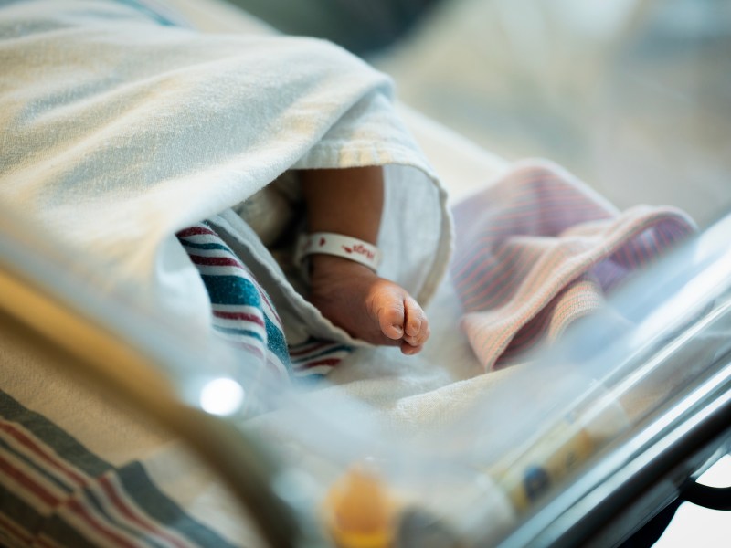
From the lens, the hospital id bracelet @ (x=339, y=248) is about 23.0 inches away.
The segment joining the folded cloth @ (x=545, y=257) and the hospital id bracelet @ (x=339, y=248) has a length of 4.0 inches.
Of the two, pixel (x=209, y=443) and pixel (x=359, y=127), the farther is pixel (x=359, y=127).
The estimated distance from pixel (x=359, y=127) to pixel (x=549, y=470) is 8.3 inches.
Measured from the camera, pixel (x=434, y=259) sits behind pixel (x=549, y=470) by 7.2 inches.
